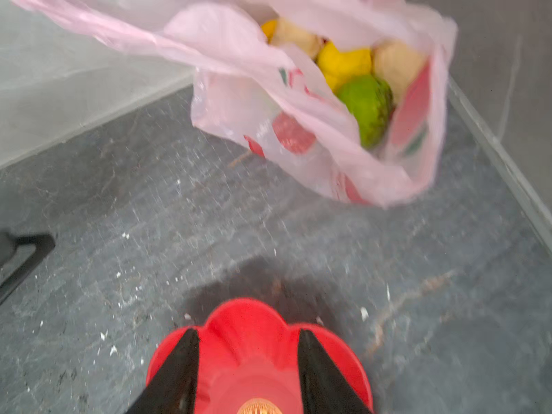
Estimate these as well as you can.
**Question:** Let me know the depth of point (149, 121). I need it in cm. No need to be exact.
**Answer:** 37 cm

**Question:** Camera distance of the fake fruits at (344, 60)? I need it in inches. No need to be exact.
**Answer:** 11 in

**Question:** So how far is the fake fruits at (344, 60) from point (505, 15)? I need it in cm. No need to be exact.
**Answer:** 18 cm

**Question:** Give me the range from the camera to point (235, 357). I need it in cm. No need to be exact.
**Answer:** 26 cm

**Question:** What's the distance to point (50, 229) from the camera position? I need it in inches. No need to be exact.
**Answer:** 14 in

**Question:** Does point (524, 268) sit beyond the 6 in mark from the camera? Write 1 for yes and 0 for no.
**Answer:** 1

